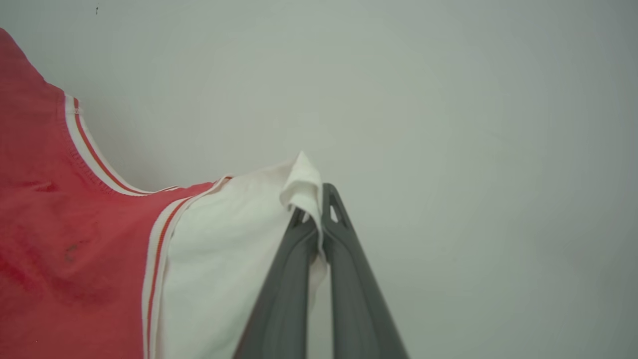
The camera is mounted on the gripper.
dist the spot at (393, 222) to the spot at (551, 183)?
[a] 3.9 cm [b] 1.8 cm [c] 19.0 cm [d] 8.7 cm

c

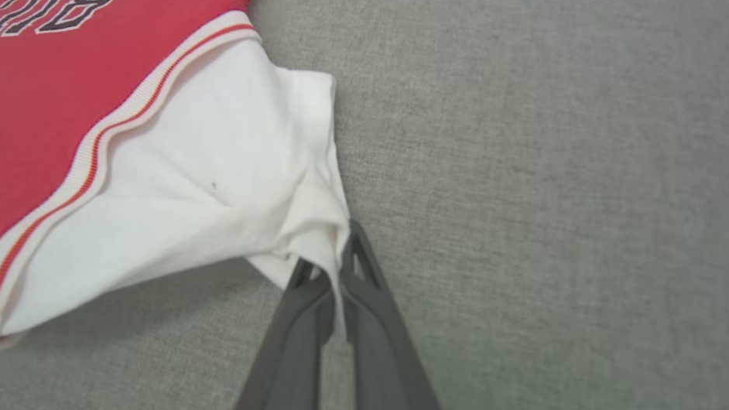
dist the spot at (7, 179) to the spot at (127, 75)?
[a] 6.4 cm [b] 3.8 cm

a

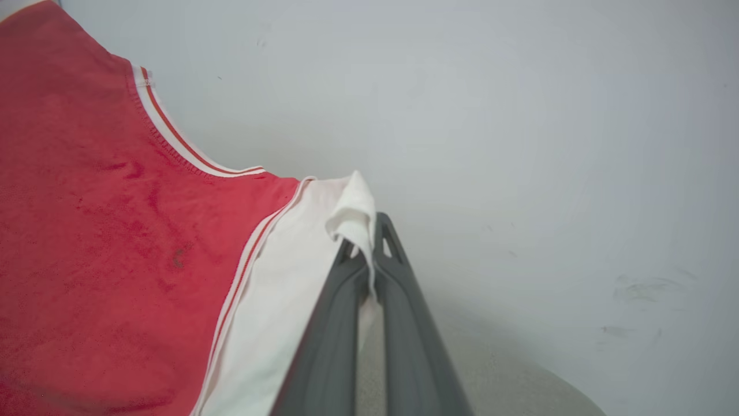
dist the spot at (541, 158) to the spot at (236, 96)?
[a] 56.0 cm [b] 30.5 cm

a

